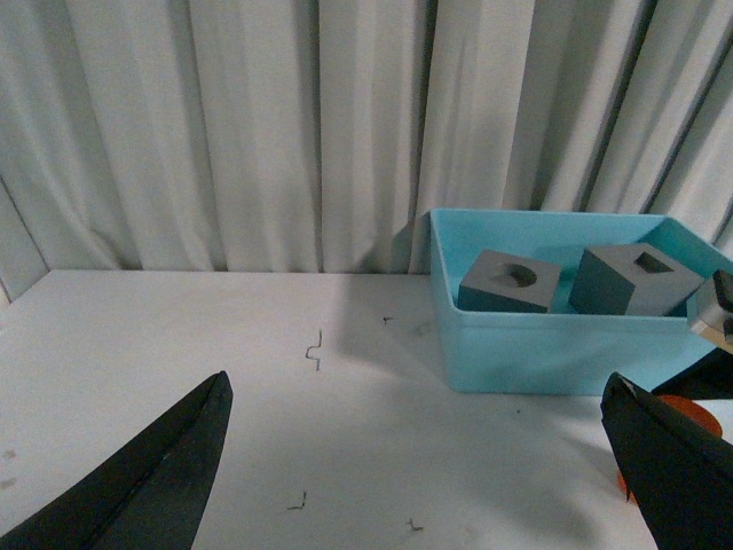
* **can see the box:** Yes
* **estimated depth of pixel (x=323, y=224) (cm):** 60
